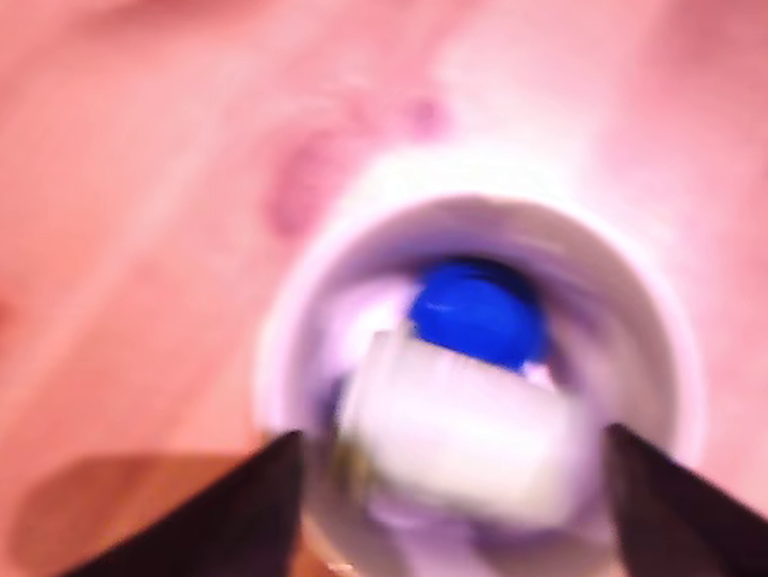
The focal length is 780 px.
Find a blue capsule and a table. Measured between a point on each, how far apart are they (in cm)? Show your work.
Blue capsule: pixel (477, 311), depth ≈ 20.7 cm
Table: pixel (69, 120), depth ≈ 22.8 cm
Difference across the image ≈ 12.8 cm
Depth difference = 22.8 − 20.7 = 2.1 cm
Distance = √(difference across the image² + depth difference²) = √(12.8² + 2.1²) = 13.0 cm
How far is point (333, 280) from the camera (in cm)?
17.2
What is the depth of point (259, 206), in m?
0.228
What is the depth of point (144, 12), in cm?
23.2
